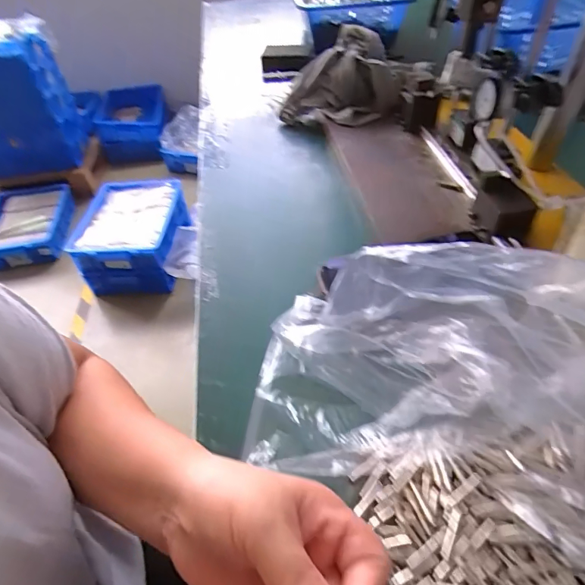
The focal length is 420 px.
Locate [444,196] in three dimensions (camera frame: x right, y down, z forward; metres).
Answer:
(0.174, -0.110, 0.485)

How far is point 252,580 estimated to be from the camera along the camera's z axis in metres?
0.217

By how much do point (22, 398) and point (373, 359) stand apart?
251mm

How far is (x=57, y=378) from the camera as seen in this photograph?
30.9 centimetres

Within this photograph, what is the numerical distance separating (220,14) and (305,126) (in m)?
0.867

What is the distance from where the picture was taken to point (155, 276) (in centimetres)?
143.1

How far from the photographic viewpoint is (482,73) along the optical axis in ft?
1.421

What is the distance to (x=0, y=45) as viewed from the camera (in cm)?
173.0

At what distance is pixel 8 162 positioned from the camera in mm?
1894

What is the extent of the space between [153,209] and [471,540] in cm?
152.7

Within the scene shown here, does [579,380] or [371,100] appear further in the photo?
[371,100]

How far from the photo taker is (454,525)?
25.5 centimetres

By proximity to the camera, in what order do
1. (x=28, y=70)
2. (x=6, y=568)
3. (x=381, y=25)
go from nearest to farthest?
(x=6, y=568) → (x=381, y=25) → (x=28, y=70)

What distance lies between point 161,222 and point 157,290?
0.263 m

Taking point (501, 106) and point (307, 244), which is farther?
point (307, 244)

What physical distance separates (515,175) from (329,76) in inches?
13.99

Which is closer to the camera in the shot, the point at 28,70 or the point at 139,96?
the point at 28,70

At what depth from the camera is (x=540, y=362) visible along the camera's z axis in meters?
0.296

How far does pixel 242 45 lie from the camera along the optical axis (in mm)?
1277

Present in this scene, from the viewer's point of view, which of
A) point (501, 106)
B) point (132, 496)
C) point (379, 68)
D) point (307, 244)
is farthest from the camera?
point (379, 68)

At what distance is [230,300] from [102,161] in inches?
76.75

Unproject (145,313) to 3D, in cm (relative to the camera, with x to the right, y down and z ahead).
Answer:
(-51.1, 7.3, 147.3)

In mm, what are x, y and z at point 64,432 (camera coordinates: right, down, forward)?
(-175, 107, 323)
